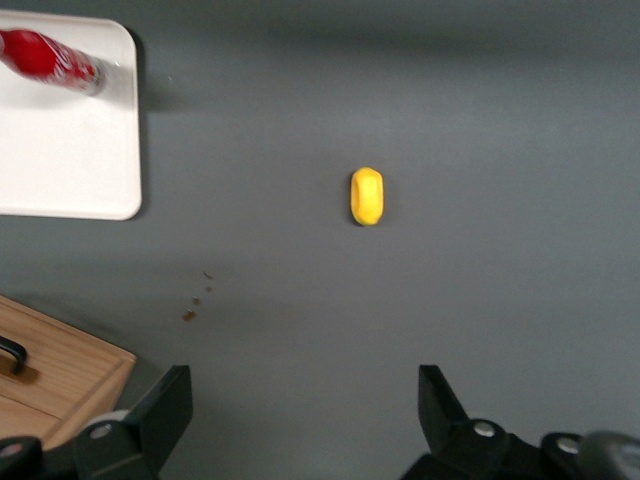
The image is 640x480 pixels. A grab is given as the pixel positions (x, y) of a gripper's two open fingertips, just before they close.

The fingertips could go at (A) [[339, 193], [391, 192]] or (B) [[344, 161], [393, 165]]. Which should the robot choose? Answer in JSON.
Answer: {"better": "A", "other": "slips"}

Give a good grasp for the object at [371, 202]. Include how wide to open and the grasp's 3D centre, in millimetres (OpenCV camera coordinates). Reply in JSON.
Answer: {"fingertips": [[344, 195], [386, 195]], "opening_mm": 62, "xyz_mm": [60, -66, 563]}

